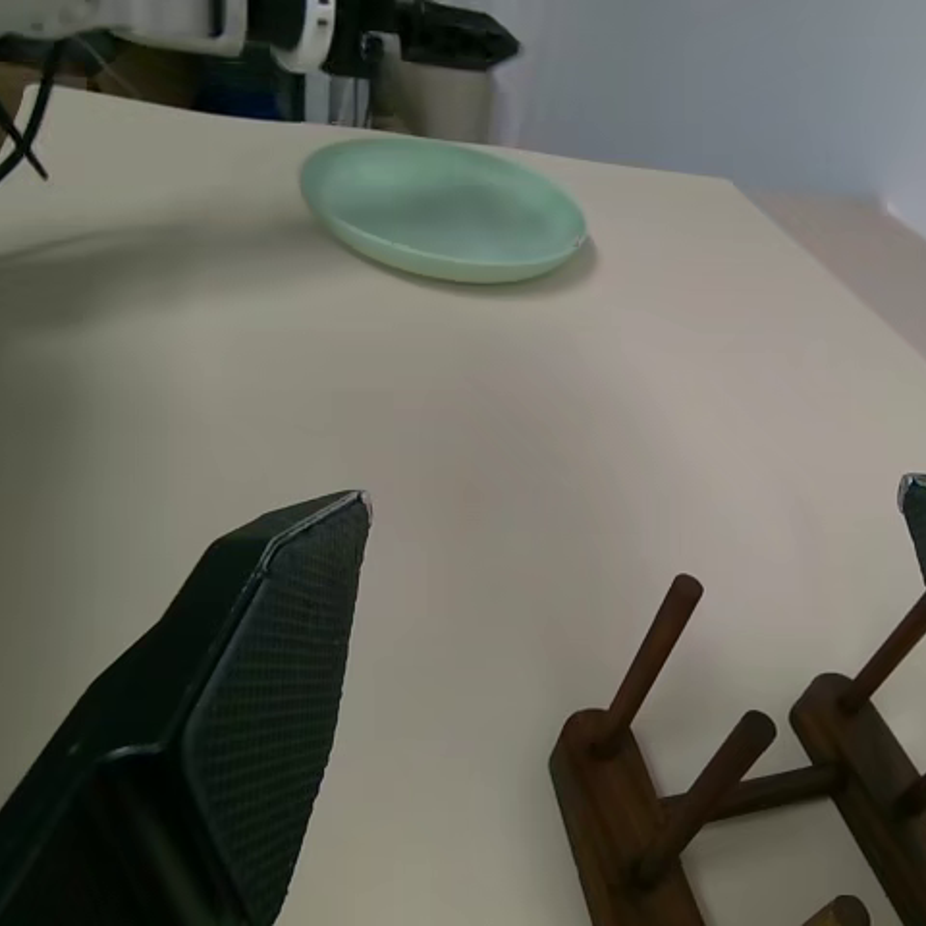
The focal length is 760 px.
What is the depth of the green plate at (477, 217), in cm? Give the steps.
Real size ≈ 17.9 cm
Opposite edges: (301, 182), (583, 239)
Size in pixels = √((583 - 301)² + (239 - 182)²) = 288 px
Depth = focal length × real size / size in pixels = 760 × 17.9 / 288 = 47.2 cm
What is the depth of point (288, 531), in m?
0.078
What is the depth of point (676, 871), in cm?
20.1
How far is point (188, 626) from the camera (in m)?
0.064
